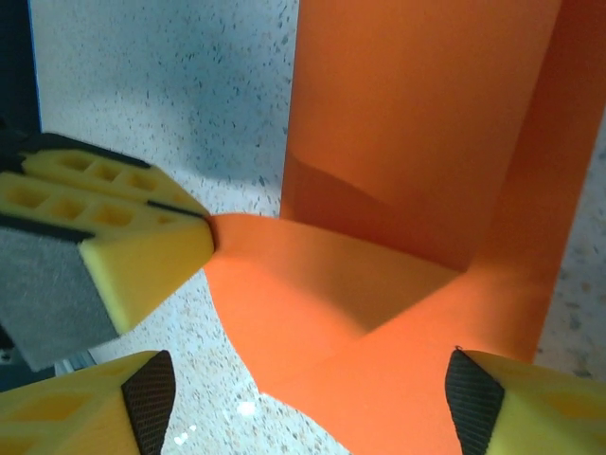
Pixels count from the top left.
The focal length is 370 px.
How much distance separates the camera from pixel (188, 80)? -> Approx. 20.5 centimeters.
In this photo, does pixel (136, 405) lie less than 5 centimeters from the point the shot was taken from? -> Nope.
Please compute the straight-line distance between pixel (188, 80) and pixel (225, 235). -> Approx. 12.1 centimeters.
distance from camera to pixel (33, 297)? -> Approx. 10.2 centimeters.
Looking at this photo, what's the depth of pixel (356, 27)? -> Approx. 12.1 centimeters.
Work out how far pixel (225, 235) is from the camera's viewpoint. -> Approx. 12.8 centimeters.
